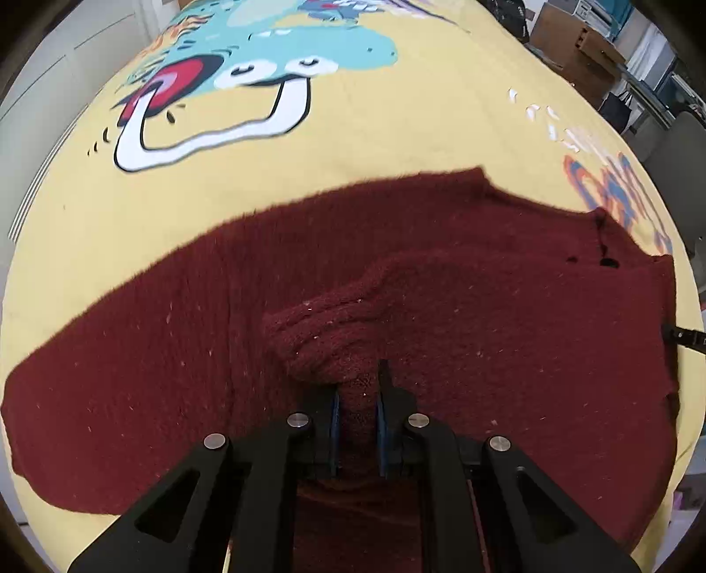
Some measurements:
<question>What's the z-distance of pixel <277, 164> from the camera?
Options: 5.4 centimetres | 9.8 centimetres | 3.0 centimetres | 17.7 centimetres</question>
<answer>17.7 centimetres</answer>
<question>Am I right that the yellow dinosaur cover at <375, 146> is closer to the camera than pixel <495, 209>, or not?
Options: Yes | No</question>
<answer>No</answer>
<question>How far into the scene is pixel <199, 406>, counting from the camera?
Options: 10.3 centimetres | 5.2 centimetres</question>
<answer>10.3 centimetres</answer>
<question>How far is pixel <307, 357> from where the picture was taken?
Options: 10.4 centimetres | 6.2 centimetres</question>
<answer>10.4 centimetres</answer>
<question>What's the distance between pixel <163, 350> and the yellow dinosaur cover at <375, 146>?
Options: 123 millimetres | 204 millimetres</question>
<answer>204 millimetres</answer>
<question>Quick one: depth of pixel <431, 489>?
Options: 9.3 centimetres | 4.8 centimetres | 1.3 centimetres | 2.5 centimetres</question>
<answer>4.8 centimetres</answer>
